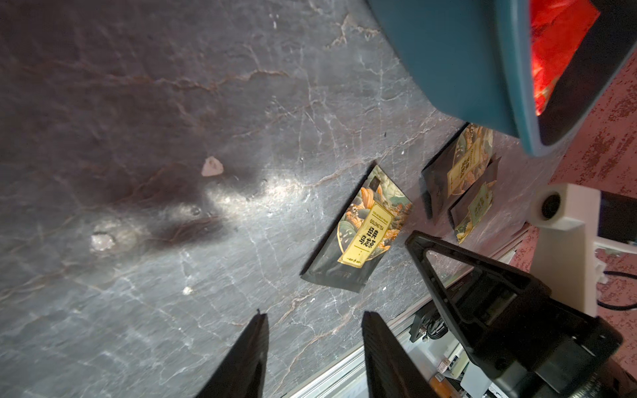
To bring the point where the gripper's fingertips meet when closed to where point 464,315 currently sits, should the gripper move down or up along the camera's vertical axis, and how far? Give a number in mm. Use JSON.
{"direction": "down", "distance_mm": 31}

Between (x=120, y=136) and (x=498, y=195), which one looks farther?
(x=498, y=195)

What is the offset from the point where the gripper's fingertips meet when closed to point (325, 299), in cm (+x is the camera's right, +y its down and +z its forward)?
(0.8, 3.0, 9.3)

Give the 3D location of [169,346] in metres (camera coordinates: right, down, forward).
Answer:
(-0.081, 0.078, 0.124)

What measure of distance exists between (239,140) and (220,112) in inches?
0.50

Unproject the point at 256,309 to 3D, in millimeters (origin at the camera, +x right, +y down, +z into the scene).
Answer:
(-39, 70, 149)

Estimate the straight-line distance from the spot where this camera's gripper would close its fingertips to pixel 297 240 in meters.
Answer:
0.054

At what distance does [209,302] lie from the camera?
12.5 centimetres

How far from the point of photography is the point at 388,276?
235mm

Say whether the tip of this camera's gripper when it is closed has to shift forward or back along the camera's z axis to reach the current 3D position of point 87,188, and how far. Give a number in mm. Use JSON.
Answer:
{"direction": "back", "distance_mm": 18}

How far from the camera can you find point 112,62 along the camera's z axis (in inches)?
2.67

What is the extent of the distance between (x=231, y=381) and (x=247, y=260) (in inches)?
2.73

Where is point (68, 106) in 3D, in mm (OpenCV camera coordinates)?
(-74, -26, 67)

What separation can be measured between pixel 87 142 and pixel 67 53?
2.4 centimetres

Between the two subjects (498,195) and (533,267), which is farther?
(498,195)

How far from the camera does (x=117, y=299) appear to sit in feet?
0.323

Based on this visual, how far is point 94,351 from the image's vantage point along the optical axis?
102mm

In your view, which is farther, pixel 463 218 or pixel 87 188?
pixel 463 218

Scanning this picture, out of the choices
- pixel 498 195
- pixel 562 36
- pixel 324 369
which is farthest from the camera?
pixel 498 195

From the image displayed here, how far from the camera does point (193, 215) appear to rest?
100 mm

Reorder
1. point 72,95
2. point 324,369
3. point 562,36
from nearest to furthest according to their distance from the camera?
point 72,95 < point 562,36 < point 324,369

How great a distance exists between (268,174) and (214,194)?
0.026 meters

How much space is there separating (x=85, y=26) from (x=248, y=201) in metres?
0.075

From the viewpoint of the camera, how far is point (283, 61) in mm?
93

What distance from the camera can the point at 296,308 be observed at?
0.172m

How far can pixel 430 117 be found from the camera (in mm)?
159

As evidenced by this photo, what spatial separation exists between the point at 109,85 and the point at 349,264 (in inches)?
6.40
